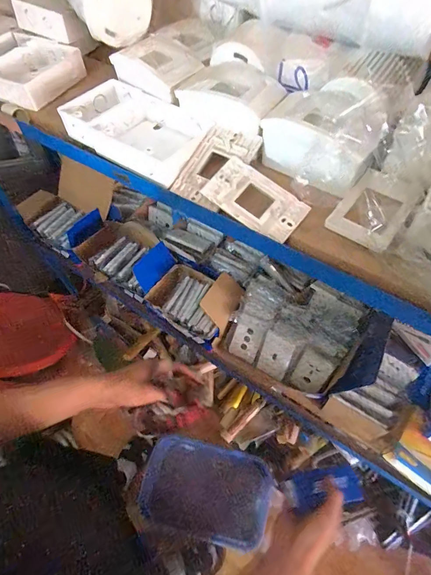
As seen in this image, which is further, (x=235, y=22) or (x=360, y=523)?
(x=360, y=523)

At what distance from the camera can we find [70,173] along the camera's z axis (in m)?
1.045

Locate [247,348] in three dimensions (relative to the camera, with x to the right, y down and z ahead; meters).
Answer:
(0.081, 0.152, 0.821)

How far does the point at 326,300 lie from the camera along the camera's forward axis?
79.1 centimetres

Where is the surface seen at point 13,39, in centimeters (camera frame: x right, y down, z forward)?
(-34.7, -42.6, 56.3)

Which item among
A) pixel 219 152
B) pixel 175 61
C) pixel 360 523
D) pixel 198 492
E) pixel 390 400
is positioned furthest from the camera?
pixel 198 492

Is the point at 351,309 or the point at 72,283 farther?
the point at 72,283

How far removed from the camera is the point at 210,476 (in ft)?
4.233

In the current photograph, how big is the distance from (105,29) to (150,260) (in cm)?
52.7

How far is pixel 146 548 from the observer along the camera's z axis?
117.6 cm

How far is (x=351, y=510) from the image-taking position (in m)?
1.065

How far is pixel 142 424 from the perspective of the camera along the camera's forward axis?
137.4 cm

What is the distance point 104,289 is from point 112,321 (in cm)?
15.9

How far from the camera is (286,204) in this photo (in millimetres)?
380

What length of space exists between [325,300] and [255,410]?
0.574 m

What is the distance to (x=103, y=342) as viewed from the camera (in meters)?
1.427

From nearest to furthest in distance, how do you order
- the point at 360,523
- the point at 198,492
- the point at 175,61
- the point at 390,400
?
the point at 175,61, the point at 390,400, the point at 360,523, the point at 198,492

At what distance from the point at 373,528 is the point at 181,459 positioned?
0.702 metres

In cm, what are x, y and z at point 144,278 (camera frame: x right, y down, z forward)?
(-19.9, -2.5, 92.3)

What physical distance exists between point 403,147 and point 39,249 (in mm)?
1056

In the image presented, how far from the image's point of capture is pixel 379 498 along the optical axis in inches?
40.79

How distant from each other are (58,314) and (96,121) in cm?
115.4

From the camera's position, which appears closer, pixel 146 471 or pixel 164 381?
pixel 164 381
